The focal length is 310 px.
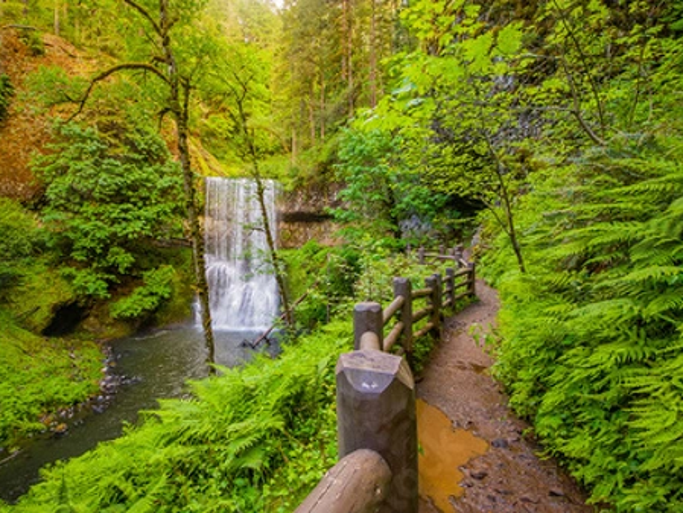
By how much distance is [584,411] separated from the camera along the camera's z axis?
106 inches

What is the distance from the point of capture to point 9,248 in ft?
30.7

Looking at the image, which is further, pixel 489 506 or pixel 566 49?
pixel 566 49

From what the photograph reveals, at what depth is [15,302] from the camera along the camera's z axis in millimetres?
8999

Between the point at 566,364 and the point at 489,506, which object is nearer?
the point at 489,506

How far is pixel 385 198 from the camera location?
551 inches

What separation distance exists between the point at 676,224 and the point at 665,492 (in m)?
1.78

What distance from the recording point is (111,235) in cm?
1146

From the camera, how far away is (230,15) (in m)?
30.6

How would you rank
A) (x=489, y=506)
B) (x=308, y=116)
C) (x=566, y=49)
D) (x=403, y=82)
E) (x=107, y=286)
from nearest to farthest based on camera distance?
(x=489, y=506), (x=403, y=82), (x=566, y=49), (x=107, y=286), (x=308, y=116)

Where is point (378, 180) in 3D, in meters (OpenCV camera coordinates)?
(1.44, -3.39, 14.36)

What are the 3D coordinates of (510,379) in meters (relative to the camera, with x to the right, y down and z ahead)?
(1.95, 1.47, 4.09)

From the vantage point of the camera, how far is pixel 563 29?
4433mm

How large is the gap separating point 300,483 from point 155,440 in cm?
179

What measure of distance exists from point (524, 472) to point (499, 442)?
0.42 m

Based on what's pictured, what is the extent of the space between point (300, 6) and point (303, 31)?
141 cm

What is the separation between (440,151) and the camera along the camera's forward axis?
7.38m

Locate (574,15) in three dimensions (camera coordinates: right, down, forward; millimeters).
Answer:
(3121, -3314, 4831)

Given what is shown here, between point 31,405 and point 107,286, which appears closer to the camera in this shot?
point 31,405

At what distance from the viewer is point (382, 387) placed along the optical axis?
1189mm

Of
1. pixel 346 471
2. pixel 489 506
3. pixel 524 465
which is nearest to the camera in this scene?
pixel 346 471

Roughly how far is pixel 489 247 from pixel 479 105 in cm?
814

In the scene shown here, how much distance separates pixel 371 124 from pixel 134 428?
20.0 ft
